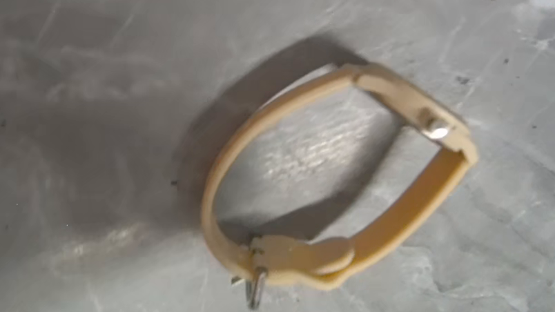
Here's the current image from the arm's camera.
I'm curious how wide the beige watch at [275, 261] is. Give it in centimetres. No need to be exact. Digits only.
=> 5
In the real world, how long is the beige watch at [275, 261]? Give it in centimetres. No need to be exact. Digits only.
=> 8
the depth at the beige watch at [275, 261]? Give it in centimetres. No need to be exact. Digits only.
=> 13
